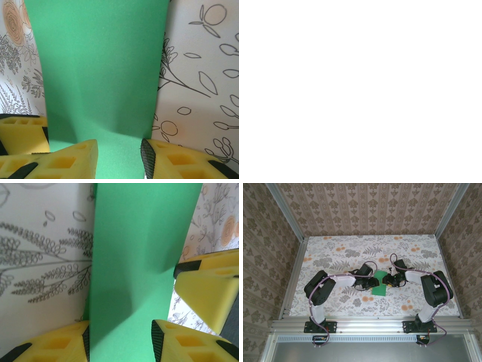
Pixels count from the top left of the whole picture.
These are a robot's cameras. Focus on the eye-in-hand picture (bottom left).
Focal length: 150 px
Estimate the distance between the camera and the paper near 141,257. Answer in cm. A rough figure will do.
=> 10 centimeters
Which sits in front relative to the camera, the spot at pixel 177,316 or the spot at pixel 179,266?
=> the spot at pixel 179,266
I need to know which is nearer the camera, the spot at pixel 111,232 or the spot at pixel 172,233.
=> the spot at pixel 111,232
